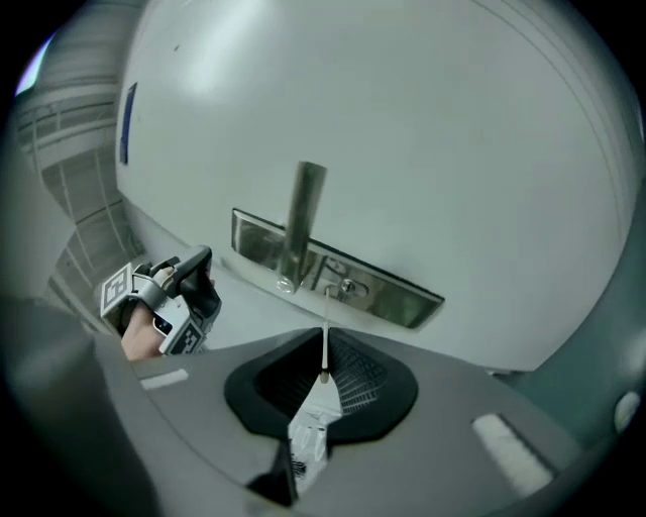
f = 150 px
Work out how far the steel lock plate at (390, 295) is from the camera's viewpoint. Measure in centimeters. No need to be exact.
The steel lock plate at (390, 295) lies at roughly 19 cm from the camera.
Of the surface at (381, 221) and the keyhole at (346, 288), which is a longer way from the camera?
Checking the surface at (381, 221) against the keyhole at (346, 288), the farther from the camera turns out to be the keyhole at (346, 288).
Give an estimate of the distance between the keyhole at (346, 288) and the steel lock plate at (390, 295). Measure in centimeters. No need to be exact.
Taking depth into account, the keyhole at (346, 288) and the steel lock plate at (390, 295) are 6 cm apart.
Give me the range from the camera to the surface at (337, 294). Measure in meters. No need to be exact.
From the viewpoint of this photo, the surface at (337, 294) is 0.21 m away.
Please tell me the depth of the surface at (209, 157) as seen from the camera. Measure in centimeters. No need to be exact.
Looking through the camera, the surface at (209, 157) is about 17 cm away.
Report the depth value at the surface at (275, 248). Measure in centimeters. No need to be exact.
Seen from the camera, the surface at (275, 248) lies at a depth of 20 cm.
